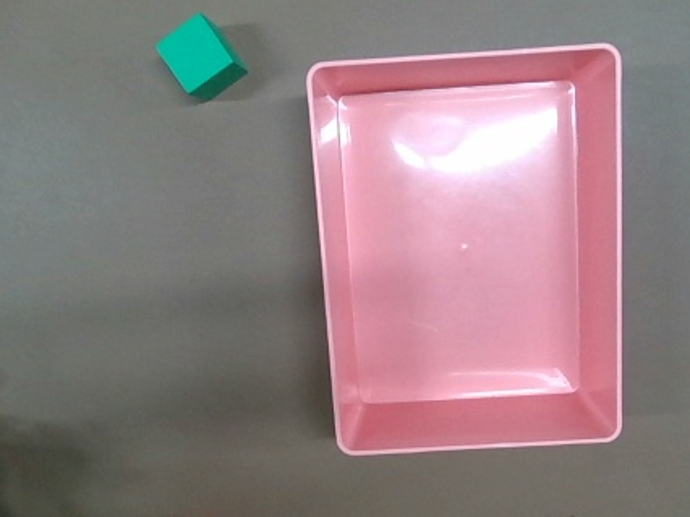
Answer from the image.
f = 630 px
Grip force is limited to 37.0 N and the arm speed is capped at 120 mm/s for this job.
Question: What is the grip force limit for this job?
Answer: The grip force limit is 37.0 N.

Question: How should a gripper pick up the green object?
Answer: Grasp it by two opposite sides.

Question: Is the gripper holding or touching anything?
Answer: No, nothing can be seen being held or touched by the gripper.

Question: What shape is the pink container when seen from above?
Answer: It is a rectangle with rounded corners.

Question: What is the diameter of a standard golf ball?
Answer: About 43 mm

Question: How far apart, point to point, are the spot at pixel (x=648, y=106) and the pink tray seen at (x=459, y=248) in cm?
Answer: around 21.6 cm

